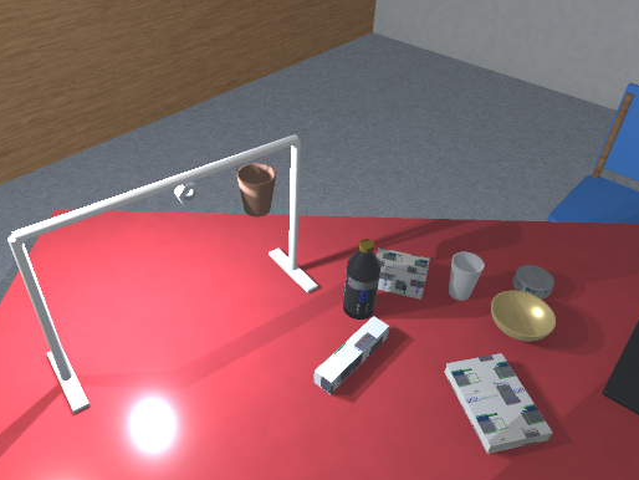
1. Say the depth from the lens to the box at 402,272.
The camera is 1.25 meters from the box at 402,272.
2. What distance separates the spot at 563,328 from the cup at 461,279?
0.24 meters or so.
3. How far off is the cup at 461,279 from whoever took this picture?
Maybe 1.24 meters.
